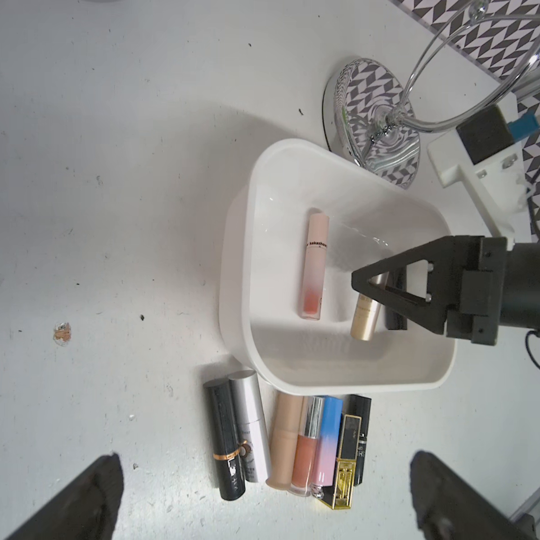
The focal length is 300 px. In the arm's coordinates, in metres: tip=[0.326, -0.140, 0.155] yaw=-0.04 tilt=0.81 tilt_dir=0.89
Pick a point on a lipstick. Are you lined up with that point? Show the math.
Lipstick: at (226, 443)
Going straight down, the gripper lands at: (146, 392)
Gap right in the picture ≈ 0.056 m
Gap up in the picture ≈ -0.037 m
Picture right, in the arm's axes = (cos(yaw), sin(yaw)) = (cos(-0.04), sin(-0.04)) = (0.999, -0.040)
Picture up, in the arm's axes = (-sin(yaw), cos(yaw)) = (0.040, 0.999)
Move = gap right · picture right + gap up · picture up = 0.056 · (0.999, -0.040) + (-0.037) · (0.040, 0.999) = (0.054, -0.039) m
Target = tip + move = (0.326, -0.140) + (0.054, -0.039) = (0.380, -0.179) m
Length of the move = √(0.054² + (-0.039)²) = 0.067 m
Lined up (within 0.02 m)? 0.067 ≥ 0.02, so no
